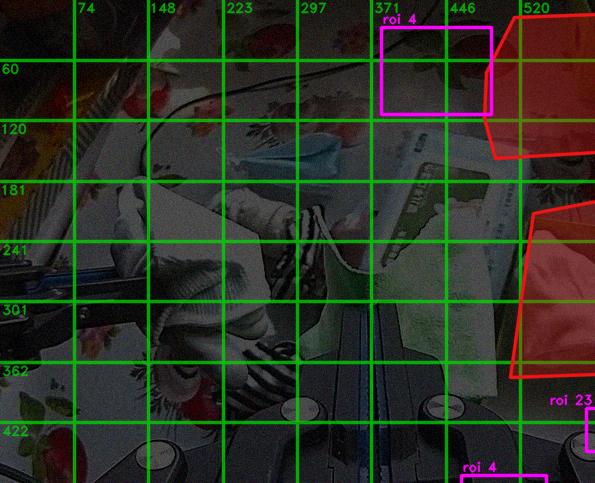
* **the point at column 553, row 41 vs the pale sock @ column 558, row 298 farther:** The point at column 553, row 41
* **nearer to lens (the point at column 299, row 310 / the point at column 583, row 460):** The point at column 583, row 460
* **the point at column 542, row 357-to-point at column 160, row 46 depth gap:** 255 mm
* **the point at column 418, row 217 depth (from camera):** 274 mm
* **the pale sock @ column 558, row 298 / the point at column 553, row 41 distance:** 290 mm
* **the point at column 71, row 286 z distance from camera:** 171 mm
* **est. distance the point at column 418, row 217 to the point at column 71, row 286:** 198 mm
